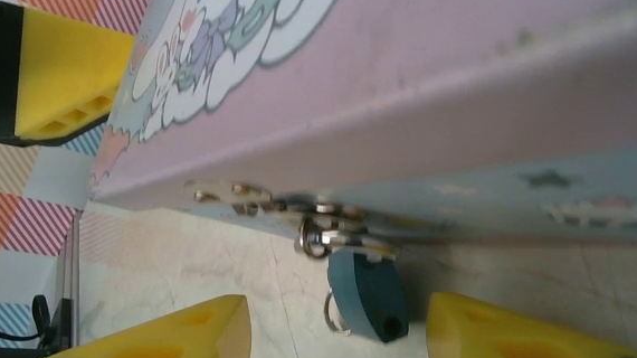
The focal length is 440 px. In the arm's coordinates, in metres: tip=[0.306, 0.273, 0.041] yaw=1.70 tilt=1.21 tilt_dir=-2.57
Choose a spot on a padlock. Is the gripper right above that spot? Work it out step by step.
Padlock: pixel (367, 293)
Where the gripper would land: (379, 322)
Offset right in the picture ≈ -0.001 m
Offset up in the picture ≈ 0.006 m
Picture right, in the arm's axes = (cos(yaw), sin(yaw)) = (cos(1.70), sin(1.70)) = (-0.129, 0.992)
Picture up, in the arm's axes = (-sin(yaw), cos(yaw)) = (-0.992, -0.129)
Move = offset right × picture right + offset up × picture up = -0.001 × (-0.129, 0.992) + 0.006 × (-0.992, -0.129) = (-0.006, -0.002) m
Goal = tip + move = (0.306, 0.273) + (-0.006, -0.002) = (0.300, 0.271) m
Distance to move = √((-0.006)² + (-0.002)²) = 0.006 m
Lined up (within 0.02 m)? 0.006 < 0.02, so yes
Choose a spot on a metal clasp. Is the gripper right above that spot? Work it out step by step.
Metal clasp: pixel (314, 210)
Where the gripper would land: (379, 322)
Offset right in the picture ≈ 0.011 m (measured parallel to the ground, though from here the point appears left of the landing spot)
Offset up in the picture ≈ 0.016 m
Picture right, in the arm's axes = (cos(yaw), sin(yaw)) = (cos(1.70), sin(1.70)) = (-0.129, 0.992)
Picture up, in the arm's axes = (-sin(yaw), cos(yaw)) = (-0.992, -0.129)
Move = offset right × picture right + offset up × picture up = 0.011 × (-0.129, 0.992) + 0.016 × (-0.992, -0.129) = (-0.017, 0.009) m
Goal = tip + move = (0.306, 0.273) + (-0.017, 0.009) = (0.289, 0.282) m
Distance to move = √((-0.017)² + 0.009²) = 0.019 m
Lined up (within 0.02 m)? 0.019 < 0.02, so yes
